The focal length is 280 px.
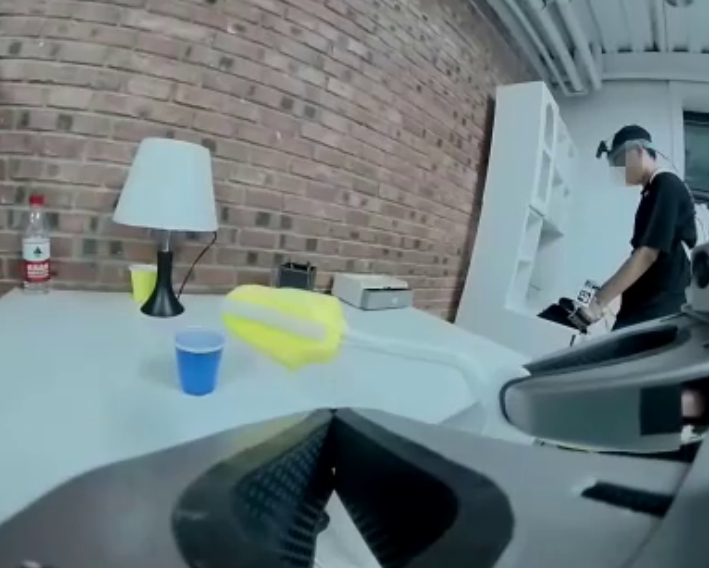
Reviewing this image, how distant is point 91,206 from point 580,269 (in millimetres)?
2598

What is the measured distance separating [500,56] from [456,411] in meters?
2.00

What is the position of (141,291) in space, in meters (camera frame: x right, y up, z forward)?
(-0.497, -0.022, 0.551)

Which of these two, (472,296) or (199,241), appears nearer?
(199,241)

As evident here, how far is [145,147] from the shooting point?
40.3 centimetres

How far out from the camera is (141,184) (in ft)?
1.32

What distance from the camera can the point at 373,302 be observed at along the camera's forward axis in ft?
2.87

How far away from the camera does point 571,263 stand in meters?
1.82

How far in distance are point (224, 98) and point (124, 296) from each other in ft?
1.88

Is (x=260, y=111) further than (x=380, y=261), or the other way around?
(x=380, y=261)

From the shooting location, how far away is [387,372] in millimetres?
517

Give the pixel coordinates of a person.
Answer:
[654, 219]

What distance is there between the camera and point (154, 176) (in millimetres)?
407

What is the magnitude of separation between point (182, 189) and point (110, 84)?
0.39m

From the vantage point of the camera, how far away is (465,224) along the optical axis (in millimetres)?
1449

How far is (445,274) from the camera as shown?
1439 mm

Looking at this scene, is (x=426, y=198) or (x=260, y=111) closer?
(x=260, y=111)

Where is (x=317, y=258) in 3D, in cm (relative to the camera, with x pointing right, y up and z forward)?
(-12.3, 8.7, 92.6)
